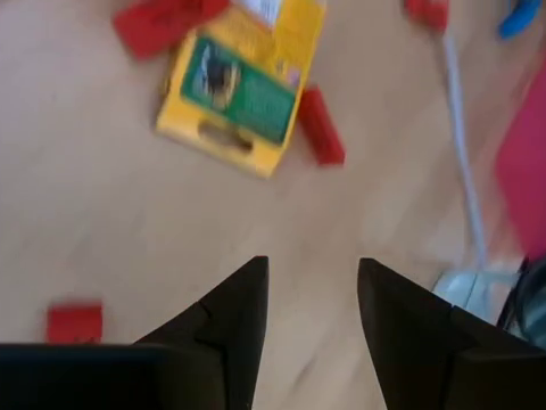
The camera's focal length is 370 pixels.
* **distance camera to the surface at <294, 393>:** 9.4 inches
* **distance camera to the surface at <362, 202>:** 10.7 inches
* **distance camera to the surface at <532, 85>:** 17.6 inches
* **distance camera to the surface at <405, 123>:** 11.7 inches
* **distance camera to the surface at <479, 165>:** 15.0 inches
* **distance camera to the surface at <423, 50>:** 12.1 inches
